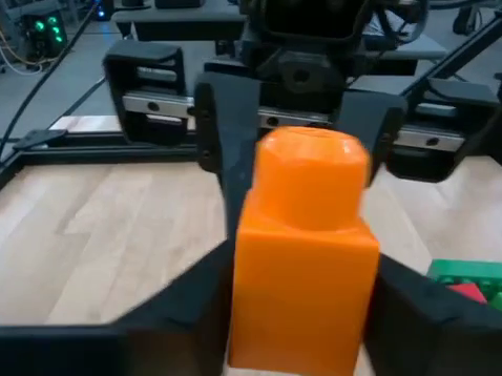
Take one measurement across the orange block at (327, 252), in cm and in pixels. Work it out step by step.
Physical span ≈ 3.1 cm
Opposite edges: (236, 243), (378, 258)
Apparent span = √((378 − 236)² + (258 − 243)²) = 143 px
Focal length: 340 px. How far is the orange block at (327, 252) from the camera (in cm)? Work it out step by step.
Distance from the camera = focal length × physical span ÷ apparent span = 340 × 3.1 ÷ 143 = 7.4 cm
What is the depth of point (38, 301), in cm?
31.5
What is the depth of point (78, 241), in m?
0.379
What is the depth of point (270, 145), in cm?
7.7
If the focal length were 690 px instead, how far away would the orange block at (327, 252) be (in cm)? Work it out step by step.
Distance from the camera = focal length × physical span ÷ apparent span = 690 × 3.1 ÷ 143 = 15.0 cm
